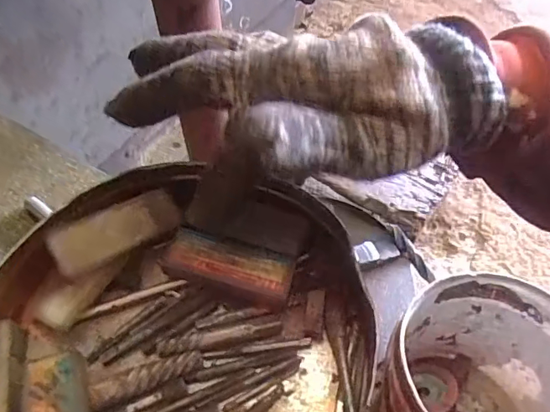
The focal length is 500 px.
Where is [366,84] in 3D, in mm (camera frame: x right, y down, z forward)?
(42, -55, 226)

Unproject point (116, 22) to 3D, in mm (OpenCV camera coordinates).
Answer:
(-168, -194, 528)

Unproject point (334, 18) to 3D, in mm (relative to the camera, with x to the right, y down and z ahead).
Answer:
(117, -370, 988)

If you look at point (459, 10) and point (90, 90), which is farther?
point (459, 10)

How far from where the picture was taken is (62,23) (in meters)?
0.480

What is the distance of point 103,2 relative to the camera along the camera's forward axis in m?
0.505

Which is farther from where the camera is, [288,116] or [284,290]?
[284,290]

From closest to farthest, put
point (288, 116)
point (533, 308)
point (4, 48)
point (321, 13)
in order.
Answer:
point (288, 116) < point (4, 48) < point (533, 308) < point (321, 13)

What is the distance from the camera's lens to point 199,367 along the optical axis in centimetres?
27.1

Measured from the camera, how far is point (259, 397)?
0.875 feet

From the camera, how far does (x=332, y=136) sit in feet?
0.725

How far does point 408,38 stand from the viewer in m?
0.240

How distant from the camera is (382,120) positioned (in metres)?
0.227

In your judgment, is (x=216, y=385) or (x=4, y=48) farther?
(x=4, y=48)

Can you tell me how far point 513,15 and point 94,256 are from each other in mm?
1055

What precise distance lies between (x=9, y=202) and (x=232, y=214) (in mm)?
205

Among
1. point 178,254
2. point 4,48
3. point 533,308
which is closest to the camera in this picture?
point 178,254

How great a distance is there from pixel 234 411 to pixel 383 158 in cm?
15.2

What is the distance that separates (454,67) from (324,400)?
18.2 centimetres

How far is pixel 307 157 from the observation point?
212 mm

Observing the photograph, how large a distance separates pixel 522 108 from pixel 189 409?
22.9 cm

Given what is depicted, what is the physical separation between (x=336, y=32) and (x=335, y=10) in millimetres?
46

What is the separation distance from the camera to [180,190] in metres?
0.310
